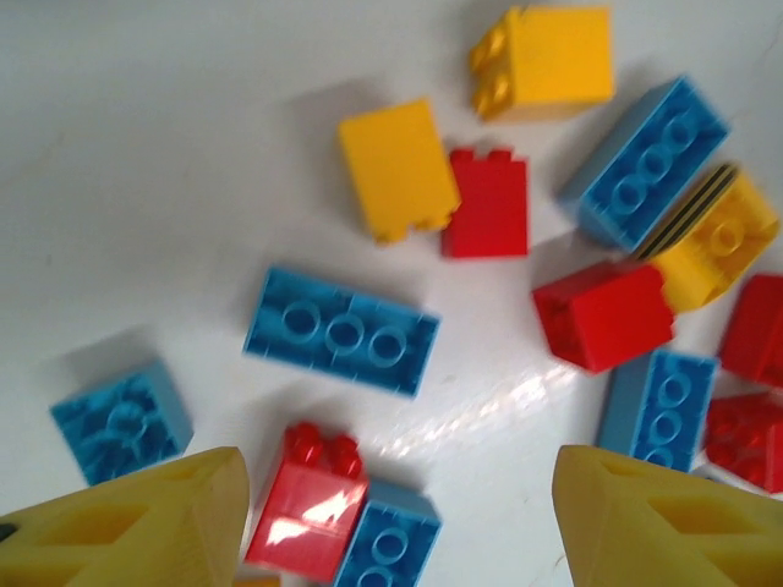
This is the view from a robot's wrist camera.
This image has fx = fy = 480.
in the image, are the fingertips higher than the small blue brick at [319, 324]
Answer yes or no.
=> No
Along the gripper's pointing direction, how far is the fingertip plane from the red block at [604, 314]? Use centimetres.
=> Approximately 9 cm
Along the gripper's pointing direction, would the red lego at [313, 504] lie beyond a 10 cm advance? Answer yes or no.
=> No
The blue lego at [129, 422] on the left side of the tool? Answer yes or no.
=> Yes
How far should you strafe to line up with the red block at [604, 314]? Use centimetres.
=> Right: 8 cm
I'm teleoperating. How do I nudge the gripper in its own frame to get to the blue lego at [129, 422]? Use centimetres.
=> Left: 9 cm / down: 4 cm / forward: 6 cm
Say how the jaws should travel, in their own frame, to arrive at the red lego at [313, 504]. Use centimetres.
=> Left: 3 cm / down: 6 cm / forward: 5 cm
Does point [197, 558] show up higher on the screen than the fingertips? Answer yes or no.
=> No
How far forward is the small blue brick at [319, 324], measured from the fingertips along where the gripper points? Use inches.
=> Approximately 3 in
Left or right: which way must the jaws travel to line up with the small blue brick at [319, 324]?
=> Left
